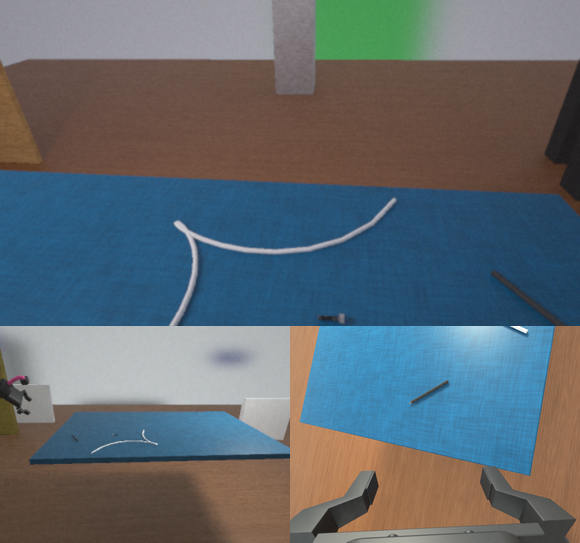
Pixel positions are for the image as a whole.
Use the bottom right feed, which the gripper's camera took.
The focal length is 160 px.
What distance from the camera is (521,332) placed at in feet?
1.005

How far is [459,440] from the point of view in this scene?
33.9cm

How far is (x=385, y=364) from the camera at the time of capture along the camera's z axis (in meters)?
0.463

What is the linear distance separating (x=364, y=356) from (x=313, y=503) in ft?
6.960

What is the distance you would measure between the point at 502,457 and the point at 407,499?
45.98 inches

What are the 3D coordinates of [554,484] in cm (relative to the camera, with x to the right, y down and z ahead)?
(67.4, 28.4, 88.0)

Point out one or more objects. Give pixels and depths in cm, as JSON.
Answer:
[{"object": "pen", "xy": [430, 391], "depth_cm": 37.7}]

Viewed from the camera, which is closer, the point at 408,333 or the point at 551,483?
the point at 408,333

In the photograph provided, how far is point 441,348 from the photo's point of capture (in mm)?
383

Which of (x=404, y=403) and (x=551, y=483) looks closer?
(x=404, y=403)

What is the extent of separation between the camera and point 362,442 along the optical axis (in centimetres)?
159.9

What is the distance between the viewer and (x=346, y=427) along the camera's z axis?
511 mm

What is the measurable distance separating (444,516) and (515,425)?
3.447 feet

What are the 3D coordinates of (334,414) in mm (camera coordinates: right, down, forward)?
(-357, -71, 550)

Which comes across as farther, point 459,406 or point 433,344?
point 433,344

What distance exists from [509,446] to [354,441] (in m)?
1.681

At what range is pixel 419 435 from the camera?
0.385 metres

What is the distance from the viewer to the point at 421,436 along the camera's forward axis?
383 millimetres
